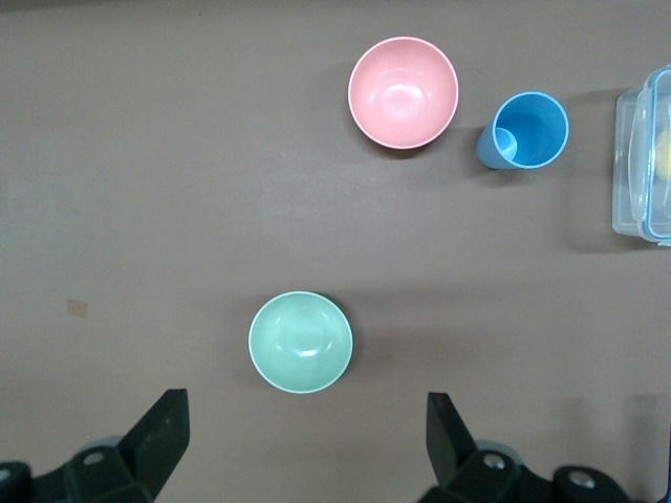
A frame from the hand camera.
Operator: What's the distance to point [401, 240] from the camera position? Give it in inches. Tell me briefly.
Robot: Its depth is about 22.2 inches.
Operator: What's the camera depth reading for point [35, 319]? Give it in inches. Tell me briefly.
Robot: About 23.2 inches from the camera.
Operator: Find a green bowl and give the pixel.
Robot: [300, 343]
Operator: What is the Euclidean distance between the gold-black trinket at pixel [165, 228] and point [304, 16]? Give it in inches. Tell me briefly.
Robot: I can't answer that: there isn't a gold-black trinket in the photo.
